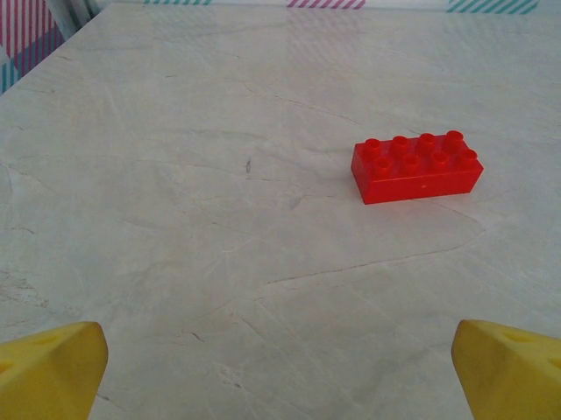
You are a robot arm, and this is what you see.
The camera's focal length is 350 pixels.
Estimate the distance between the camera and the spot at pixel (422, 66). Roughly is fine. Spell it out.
Two hundred ninety millimetres.

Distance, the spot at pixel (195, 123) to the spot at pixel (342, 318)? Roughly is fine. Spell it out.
One hundred seventy-one millimetres.

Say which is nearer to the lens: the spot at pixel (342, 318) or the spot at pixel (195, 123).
The spot at pixel (342, 318).

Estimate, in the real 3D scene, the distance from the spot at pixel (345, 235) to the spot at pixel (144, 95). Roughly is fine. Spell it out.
Two hundred millimetres.

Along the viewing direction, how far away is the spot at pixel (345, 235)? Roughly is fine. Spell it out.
One hundred eighty-two millimetres.

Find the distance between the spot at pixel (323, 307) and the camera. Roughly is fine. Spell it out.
One hundred fifty-seven millimetres.

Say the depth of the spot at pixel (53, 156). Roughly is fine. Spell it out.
Two hundred thirty-two millimetres.

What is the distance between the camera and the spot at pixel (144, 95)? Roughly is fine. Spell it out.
Two hundred seventy-five millimetres.

